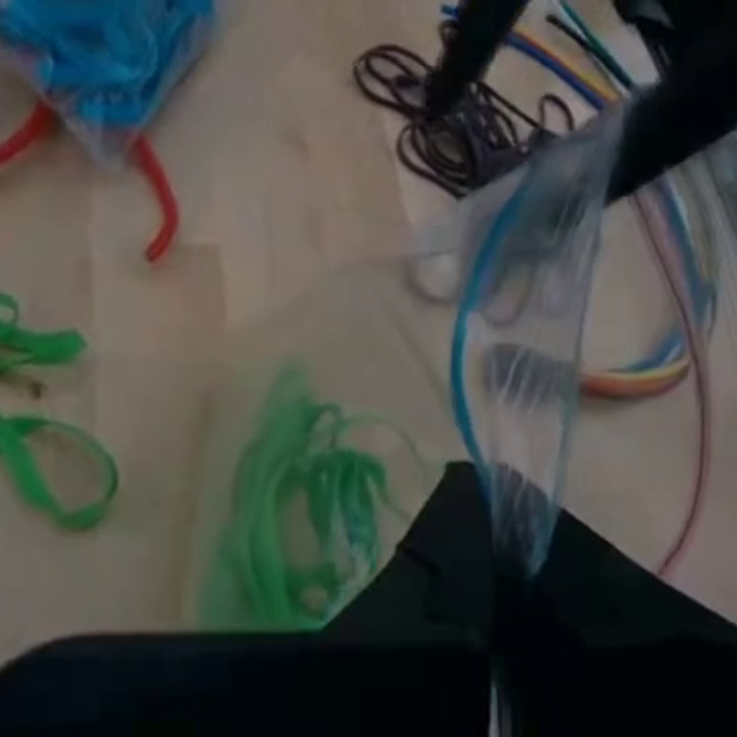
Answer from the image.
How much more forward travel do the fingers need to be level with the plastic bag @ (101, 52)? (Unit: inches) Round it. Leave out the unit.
6
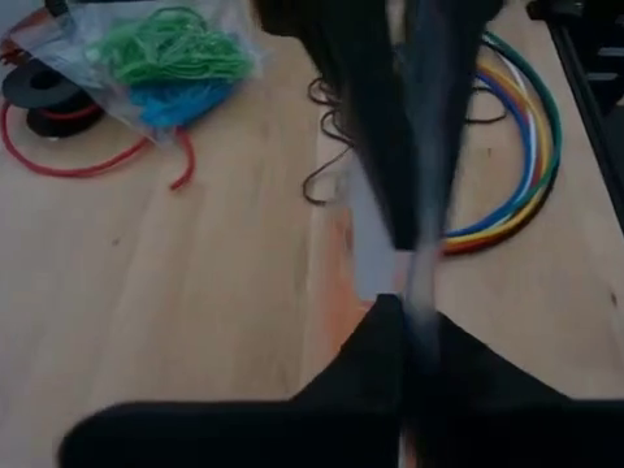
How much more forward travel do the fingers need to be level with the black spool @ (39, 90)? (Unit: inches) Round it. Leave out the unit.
11
